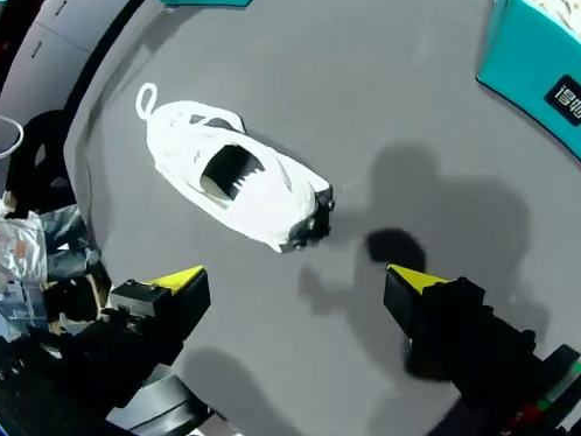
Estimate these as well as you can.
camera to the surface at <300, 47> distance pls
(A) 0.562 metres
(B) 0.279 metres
B
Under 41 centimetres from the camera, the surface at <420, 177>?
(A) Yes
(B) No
A
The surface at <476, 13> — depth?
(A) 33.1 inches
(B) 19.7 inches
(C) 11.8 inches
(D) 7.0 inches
D
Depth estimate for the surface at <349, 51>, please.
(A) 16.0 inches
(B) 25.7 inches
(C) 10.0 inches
C
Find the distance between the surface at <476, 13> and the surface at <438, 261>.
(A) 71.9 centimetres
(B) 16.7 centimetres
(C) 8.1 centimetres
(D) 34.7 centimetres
D
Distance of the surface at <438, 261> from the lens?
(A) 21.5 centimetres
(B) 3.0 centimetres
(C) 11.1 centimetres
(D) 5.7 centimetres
A
